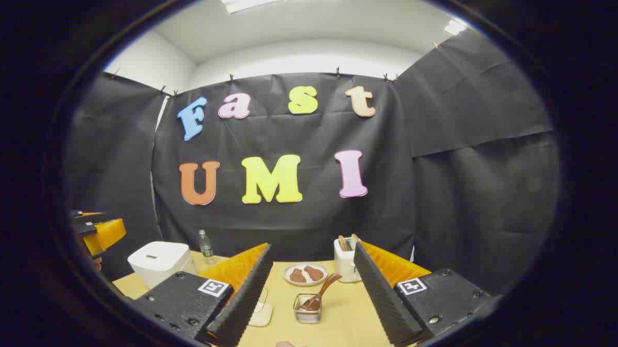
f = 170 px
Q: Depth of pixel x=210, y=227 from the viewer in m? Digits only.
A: 0.837
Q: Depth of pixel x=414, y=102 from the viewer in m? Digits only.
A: 0.822
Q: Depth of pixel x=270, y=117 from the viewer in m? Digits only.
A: 0.993
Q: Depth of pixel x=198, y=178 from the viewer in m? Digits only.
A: 0.869
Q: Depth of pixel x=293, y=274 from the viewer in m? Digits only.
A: 0.616
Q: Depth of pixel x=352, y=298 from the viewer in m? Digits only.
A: 0.415
